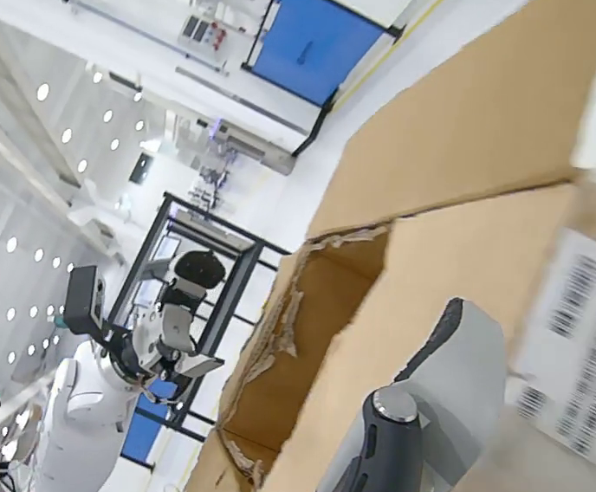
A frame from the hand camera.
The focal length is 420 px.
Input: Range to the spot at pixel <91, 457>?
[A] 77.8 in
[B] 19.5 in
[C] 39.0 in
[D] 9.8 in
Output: [B]
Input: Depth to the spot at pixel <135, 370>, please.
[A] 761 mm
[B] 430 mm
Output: [B]
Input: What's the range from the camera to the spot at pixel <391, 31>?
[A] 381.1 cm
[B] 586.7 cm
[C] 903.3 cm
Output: [A]
